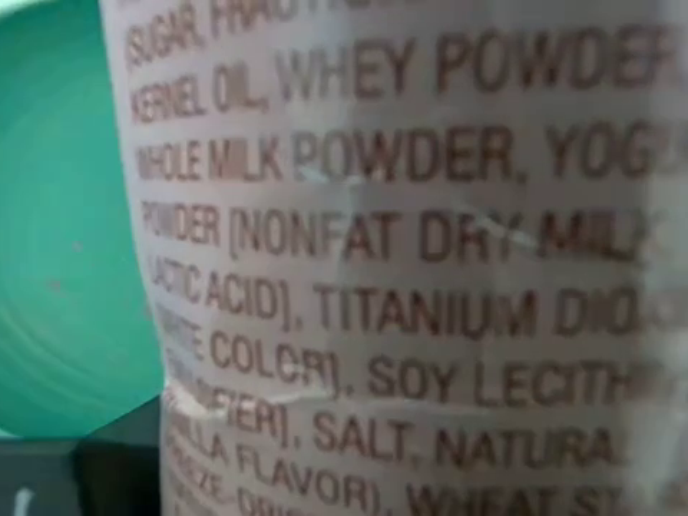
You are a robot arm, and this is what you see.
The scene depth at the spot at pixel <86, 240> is 25.0cm.
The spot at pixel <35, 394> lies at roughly 20.2cm from the camera.
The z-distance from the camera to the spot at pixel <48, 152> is 24.8cm.
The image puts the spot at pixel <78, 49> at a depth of 25.7cm.
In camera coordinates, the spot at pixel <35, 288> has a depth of 23.2cm.
